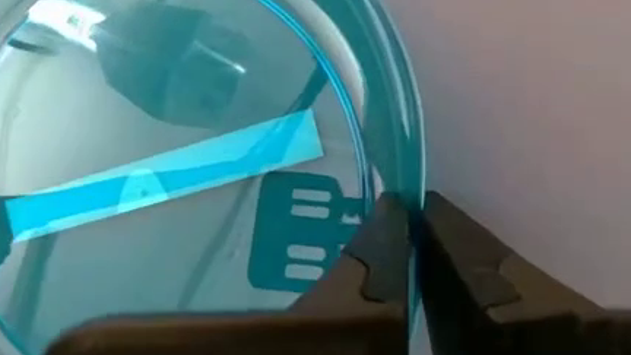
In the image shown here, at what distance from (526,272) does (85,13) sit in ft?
0.46

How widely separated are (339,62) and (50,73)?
8.9cm

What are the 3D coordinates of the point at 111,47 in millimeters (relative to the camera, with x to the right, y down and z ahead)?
(-60, -39, 144)

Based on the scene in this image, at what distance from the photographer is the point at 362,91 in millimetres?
127

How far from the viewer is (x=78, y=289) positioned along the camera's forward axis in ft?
0.49

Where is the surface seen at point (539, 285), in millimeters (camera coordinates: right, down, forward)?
(31, 15, 64)

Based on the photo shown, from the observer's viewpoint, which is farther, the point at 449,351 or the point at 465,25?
the point at 465,25

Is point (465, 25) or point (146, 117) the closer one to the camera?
point (465, 25)

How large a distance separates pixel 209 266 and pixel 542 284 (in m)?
0.10

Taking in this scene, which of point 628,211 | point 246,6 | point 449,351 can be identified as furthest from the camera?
point 246,6

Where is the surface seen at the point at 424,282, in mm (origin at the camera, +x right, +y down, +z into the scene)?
(21, 20, 91)

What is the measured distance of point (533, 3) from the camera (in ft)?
0.36

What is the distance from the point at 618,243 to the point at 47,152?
6.31 inches

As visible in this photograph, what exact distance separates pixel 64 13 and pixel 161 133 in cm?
4.8

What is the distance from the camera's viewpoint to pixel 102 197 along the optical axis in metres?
0.15

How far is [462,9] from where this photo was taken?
0.12 metres

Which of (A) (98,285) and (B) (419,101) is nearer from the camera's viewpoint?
(B) (419,101)

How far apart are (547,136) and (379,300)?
2.87 inches

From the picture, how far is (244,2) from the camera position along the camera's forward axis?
0.438 feet

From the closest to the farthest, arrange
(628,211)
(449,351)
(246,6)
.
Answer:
(449,351)
(628,211)
(246,6)

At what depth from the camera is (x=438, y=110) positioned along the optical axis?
0.390 feet

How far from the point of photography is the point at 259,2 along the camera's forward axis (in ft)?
0.43

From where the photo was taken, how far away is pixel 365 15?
0.401 ft
